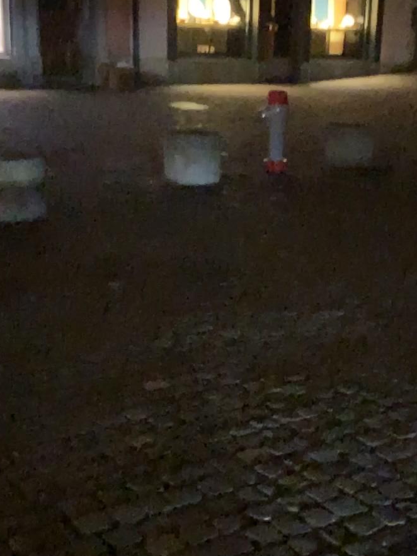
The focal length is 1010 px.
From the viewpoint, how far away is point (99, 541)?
258cm

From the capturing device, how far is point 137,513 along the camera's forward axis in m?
2.72

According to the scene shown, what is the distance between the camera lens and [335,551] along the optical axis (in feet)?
8.29

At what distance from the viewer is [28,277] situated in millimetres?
5003

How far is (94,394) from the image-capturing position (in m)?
3.54

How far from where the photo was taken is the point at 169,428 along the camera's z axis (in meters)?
3.26

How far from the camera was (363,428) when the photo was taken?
3.25 m

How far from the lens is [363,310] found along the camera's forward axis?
453cm

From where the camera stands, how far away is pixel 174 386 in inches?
143
